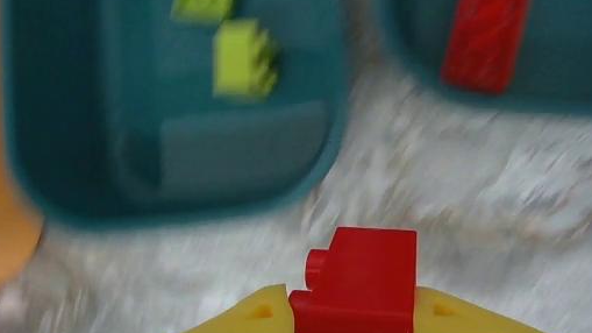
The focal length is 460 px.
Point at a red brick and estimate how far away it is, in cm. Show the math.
Location: (365, 321)
Edge pixels: (294, 323), (413, 323)
Apparent size = 413 - 294 = 119 px
Actual size ≈ 2.0 cm
Depth = focal length × actual size / apparent size = 460 × 2.0 / 119 = 7.7 cm
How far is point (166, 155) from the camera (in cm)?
26.5
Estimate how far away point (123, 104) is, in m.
0.27
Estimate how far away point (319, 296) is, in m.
0.08
